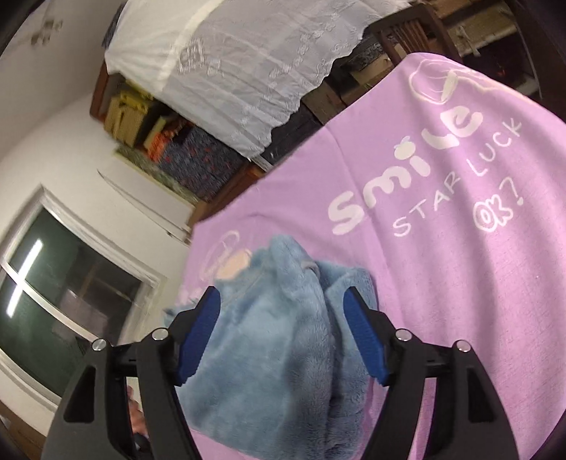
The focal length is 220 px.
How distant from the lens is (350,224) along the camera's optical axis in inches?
9.57

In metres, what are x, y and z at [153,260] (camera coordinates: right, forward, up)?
(-0.821, 1.232, -0.190)

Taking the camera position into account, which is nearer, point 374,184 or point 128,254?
point 374,184

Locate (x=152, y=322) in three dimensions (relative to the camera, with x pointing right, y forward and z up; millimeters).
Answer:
(-776, 1078, -551)

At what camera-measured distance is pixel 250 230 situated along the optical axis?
45.8cm

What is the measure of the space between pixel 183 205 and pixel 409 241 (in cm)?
157.2

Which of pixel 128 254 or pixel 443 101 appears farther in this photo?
pixel 128 254

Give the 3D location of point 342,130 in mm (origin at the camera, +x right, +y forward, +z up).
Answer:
(113, 383, 189)

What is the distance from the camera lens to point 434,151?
18.8 centimetres

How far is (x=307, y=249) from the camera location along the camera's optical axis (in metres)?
0.276

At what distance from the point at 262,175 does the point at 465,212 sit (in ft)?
4.064

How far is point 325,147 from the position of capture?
0.399 meters

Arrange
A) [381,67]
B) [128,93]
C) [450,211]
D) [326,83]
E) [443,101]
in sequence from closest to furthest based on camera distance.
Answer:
1. [450,211]
2. [443,101]
3. [381,67]
4. [326,83]
5. [128,93]

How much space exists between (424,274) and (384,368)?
0.361 ft

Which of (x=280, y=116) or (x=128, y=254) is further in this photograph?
(x=128, y=254)

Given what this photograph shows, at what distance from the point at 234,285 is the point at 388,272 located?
0.211 meters

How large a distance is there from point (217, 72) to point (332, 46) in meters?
0.509

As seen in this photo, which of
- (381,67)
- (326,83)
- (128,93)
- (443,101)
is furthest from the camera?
(128,93)

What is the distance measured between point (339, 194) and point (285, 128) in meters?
0.917

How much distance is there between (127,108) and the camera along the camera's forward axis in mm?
1047

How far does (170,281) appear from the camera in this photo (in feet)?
4.148

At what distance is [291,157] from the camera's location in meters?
0.513

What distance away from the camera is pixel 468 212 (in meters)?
0.130
